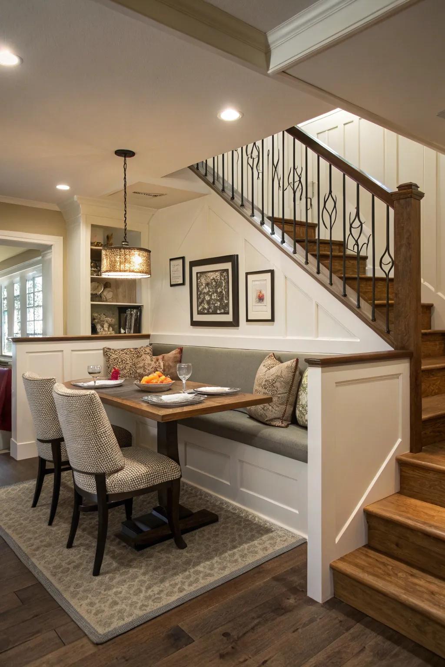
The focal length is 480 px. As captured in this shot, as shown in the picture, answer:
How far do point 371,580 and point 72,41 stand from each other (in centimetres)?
272

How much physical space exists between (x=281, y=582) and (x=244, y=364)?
187 centimetres

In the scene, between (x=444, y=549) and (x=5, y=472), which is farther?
(x=5, y=472)

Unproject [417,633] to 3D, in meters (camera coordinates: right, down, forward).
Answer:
(0.79, 1.21, 1.91)

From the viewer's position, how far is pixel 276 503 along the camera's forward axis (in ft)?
9.90

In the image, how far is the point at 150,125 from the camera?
3070mm

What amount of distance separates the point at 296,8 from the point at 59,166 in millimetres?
2490

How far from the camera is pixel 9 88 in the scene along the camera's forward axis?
2551 millimetres

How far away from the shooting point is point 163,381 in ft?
10.5

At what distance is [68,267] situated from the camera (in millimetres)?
5410

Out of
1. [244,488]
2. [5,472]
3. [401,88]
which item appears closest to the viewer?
[401,88]

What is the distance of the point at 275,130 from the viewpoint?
3176 millimetres

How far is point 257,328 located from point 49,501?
6.80 ft

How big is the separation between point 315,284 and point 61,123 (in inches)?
79.1

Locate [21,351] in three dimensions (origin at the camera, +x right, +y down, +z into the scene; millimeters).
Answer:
(-1862, 167, 4402)

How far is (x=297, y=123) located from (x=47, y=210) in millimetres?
3318

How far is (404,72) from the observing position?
7.62 feet

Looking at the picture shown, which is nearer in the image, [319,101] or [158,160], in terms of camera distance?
[319,101]

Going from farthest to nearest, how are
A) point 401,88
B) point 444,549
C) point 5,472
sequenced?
point 5,472
point 401,88
point 444,549

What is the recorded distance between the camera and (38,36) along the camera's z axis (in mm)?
2066

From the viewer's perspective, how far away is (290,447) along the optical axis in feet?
9.37

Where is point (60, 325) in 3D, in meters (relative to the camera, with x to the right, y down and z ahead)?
(-1.84, -0.10, 5.40)

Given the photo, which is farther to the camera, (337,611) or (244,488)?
(244,488)
